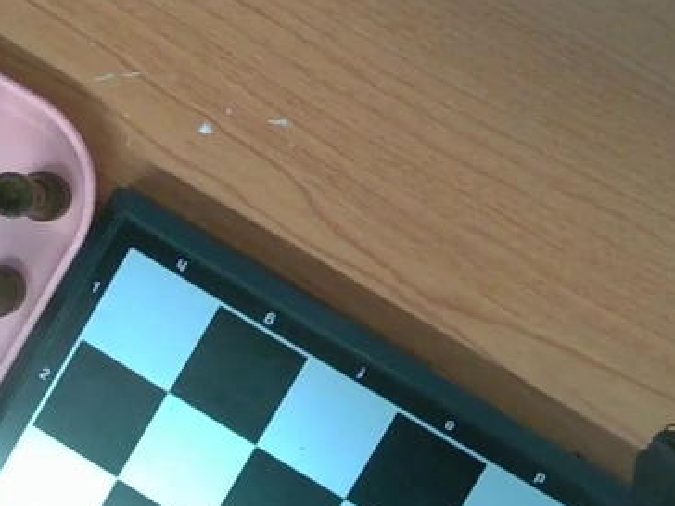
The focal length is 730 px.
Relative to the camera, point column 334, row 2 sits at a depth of nine inches.
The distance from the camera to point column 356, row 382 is nine inches.
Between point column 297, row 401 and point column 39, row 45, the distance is six inches.
